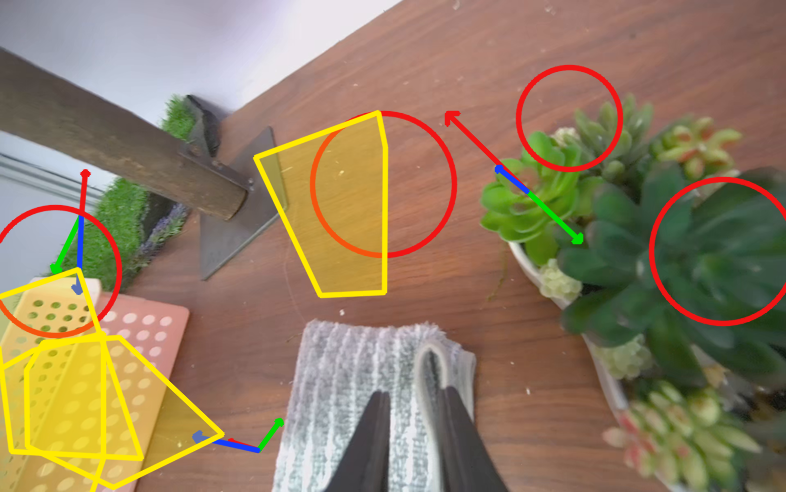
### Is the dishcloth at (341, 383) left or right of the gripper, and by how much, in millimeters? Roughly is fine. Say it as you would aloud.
left: thirty-eight millimetres

